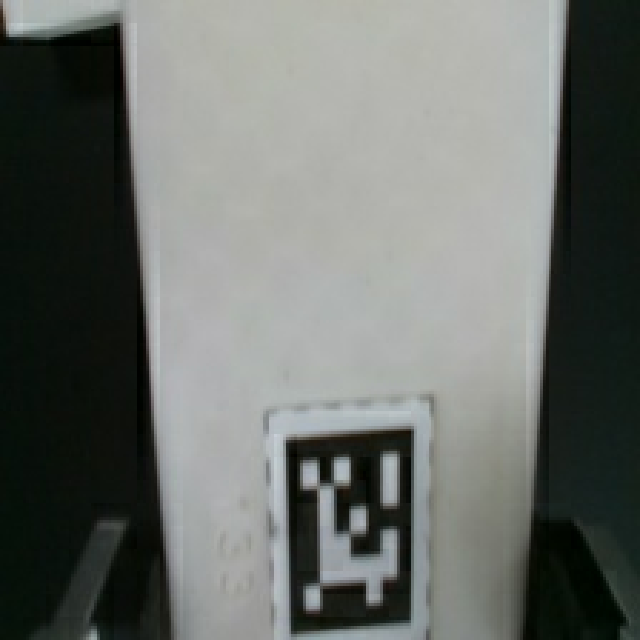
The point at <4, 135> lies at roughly 22.2cm from the camera.
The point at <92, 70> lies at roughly 21.7cm from the camera.
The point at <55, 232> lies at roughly 23.0cm from the camera.
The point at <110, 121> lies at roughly 22.2cm from the camera.
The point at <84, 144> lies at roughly 22.3cm from the camera.
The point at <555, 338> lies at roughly 24.2cm from the camera.
